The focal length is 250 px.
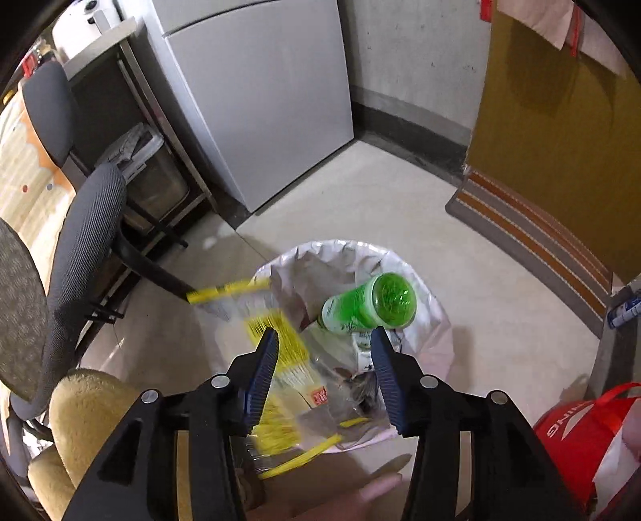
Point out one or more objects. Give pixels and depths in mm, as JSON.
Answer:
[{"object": "white-lined trash bin", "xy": [434, 321], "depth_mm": 264}, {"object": "green bottle", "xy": [371, 305], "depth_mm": 269}]

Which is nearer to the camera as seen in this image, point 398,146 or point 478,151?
point 478,151

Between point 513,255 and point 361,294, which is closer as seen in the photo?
point 361,294

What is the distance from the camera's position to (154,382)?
1.806 feet

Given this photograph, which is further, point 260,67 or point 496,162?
point 496,162

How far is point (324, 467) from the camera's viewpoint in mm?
405

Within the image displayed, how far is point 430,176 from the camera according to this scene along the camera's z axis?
29.05 inches

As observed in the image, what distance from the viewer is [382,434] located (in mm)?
211

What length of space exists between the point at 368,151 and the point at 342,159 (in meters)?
0.11

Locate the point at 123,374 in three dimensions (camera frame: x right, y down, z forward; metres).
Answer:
(-0.669, 0.338, 0.572)

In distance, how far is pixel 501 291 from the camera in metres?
0.53

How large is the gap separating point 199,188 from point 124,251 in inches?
25.08

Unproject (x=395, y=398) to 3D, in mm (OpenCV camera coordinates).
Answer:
(25, 43, 75)

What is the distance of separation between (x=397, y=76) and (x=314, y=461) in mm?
1083

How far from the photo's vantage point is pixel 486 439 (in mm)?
49

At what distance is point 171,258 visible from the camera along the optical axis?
29.19 inches

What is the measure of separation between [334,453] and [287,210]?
26.52 inches

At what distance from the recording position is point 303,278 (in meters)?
0.36
